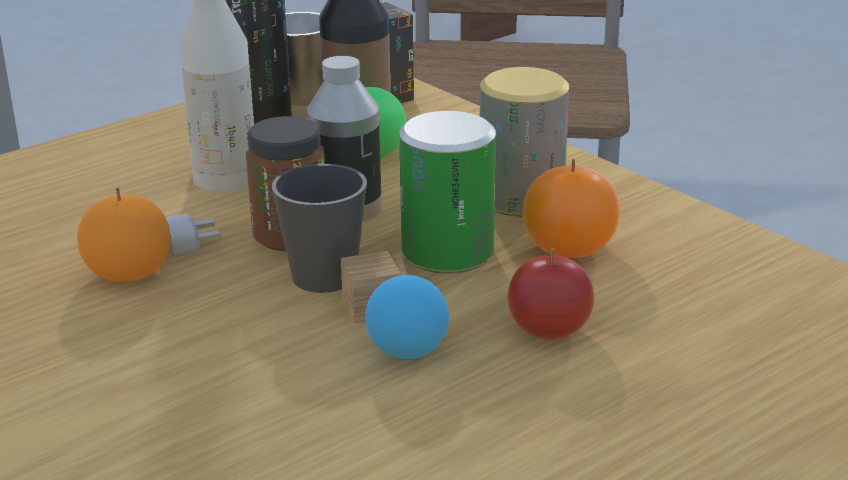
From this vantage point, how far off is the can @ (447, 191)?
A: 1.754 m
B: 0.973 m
B
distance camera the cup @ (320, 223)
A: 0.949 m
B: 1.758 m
A
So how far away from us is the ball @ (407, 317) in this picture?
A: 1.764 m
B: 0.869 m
B
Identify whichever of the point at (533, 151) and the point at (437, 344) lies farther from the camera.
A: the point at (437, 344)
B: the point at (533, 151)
B
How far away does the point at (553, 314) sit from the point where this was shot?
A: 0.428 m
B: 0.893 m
B
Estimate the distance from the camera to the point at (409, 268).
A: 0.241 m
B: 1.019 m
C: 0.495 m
B
